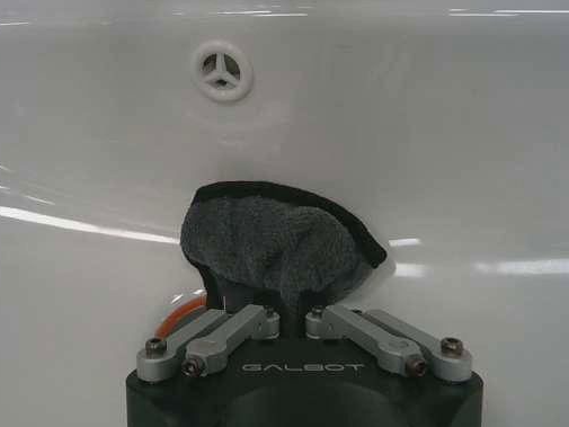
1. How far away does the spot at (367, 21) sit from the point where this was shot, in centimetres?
17.2 cm.
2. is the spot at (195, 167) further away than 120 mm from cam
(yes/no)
Yes.
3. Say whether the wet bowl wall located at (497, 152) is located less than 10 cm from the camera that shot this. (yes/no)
No.
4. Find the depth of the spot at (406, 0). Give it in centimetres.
17.0 cm.
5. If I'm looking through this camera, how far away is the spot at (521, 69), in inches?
6.6 in.
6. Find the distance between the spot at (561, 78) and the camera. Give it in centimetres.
16.6 cm.
